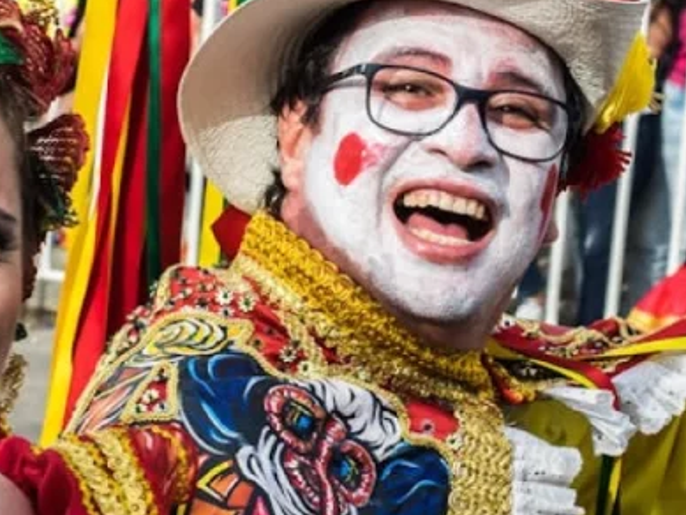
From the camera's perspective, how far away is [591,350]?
3.43m

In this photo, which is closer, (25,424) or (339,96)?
(339,96)

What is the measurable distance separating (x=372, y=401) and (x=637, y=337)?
2.20ft

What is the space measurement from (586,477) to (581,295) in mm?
4554

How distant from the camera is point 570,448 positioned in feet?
10.2

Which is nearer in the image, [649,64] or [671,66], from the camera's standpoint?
[649,64]

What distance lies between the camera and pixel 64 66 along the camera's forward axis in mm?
2435

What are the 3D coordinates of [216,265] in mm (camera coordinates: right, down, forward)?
(-182, 11, 3621)

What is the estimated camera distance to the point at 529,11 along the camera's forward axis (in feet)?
9.98

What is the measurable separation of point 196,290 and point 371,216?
24cm

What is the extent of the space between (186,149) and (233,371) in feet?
3.17

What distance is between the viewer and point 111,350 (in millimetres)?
3039

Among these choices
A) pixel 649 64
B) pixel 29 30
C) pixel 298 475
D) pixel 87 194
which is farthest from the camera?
pixel 87 194

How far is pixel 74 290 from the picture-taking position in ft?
12.1

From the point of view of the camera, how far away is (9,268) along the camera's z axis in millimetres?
2243

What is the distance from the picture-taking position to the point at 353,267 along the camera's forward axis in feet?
9.85

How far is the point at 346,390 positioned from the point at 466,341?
205 millimetres

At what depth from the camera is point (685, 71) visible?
7496 millimetres

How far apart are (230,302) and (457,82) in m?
0.38

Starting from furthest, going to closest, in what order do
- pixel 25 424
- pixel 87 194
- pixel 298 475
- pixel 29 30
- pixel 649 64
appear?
pixel 25 424, pixel 87 194, pixel 649 64, pixel 298 475, pixel 29 30

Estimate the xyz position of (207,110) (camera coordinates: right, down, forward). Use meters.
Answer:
(-0.18, -0.19, 3.31)

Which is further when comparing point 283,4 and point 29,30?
point 283,4

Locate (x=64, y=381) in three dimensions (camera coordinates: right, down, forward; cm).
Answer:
(-41, 18, 366)
